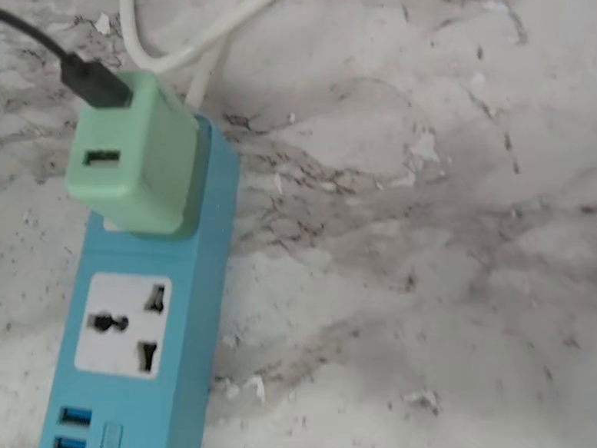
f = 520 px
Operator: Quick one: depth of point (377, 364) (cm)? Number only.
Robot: 19.2
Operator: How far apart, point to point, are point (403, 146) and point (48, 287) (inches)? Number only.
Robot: 6.6
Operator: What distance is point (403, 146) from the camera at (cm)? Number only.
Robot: 21.7
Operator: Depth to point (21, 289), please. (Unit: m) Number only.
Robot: 0.231
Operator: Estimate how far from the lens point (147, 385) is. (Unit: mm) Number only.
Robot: 172
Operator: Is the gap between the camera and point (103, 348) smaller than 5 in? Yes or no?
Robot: No
